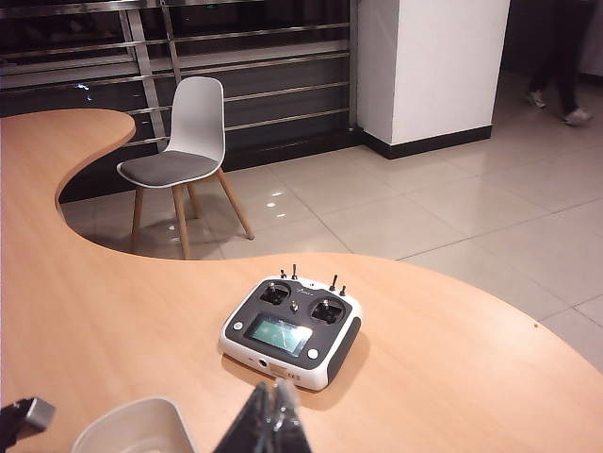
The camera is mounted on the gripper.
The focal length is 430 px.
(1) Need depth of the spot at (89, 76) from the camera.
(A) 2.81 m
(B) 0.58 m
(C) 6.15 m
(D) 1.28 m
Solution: A
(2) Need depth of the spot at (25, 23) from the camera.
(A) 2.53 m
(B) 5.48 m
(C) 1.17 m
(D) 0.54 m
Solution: A
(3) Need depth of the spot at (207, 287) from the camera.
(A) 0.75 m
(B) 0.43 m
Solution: A
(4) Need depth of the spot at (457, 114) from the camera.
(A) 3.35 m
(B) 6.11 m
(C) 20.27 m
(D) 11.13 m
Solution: A
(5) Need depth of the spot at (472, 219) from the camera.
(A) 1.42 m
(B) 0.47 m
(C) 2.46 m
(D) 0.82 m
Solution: C
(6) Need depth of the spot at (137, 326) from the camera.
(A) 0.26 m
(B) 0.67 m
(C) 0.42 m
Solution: B
